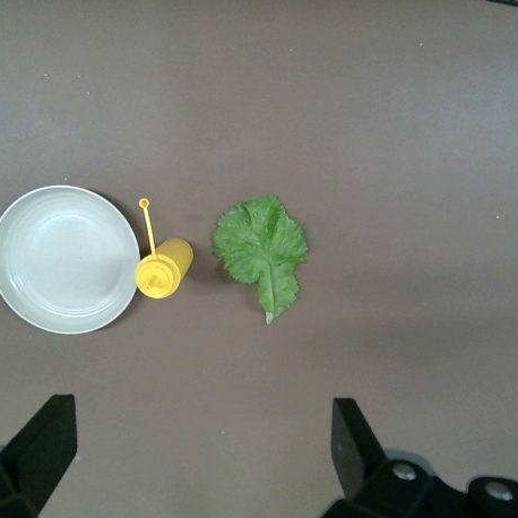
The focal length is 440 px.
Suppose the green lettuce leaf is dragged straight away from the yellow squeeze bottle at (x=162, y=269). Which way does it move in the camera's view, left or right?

Right

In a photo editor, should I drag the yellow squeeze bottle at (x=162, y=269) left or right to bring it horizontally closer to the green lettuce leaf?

Right

